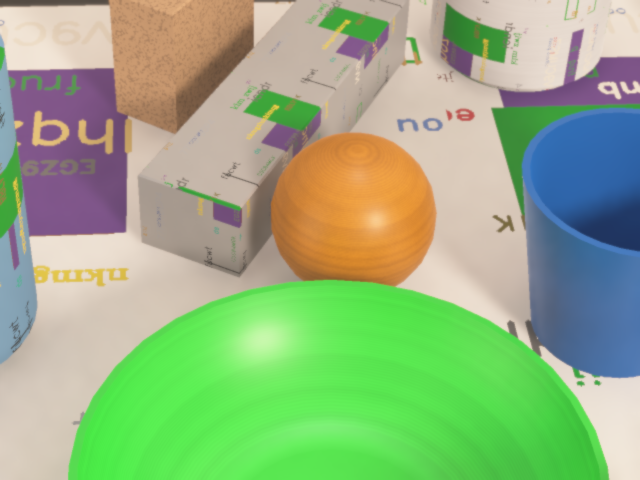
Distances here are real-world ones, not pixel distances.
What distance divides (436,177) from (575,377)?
13.0 cm

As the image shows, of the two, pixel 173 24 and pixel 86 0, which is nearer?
pixel 173 24

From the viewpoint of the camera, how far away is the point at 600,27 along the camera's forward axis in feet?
2.311

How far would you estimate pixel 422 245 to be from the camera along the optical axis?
0.576 m

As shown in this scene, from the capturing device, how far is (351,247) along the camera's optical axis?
0.561 metres

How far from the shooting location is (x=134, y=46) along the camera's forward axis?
0.658m

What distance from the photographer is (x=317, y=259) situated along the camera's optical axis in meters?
0.567

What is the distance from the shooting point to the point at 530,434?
521mm

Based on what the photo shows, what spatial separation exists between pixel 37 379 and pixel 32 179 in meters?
0.121

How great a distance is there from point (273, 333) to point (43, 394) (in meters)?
0.092

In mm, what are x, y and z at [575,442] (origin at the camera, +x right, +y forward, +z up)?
(88, 505, -70)

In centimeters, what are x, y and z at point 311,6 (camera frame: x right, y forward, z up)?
(-0.4, 69.5, 11.0)

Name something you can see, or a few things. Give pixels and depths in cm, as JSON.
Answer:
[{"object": "ball", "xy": [353, 211], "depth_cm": 55.8}]

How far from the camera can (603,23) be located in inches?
27.81

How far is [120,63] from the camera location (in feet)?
2.197

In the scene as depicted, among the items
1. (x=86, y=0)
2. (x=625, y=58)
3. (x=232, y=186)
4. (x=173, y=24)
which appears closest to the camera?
(x=232, y=186)

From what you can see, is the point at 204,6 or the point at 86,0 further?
the point at 86,0

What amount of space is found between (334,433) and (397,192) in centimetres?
9.5
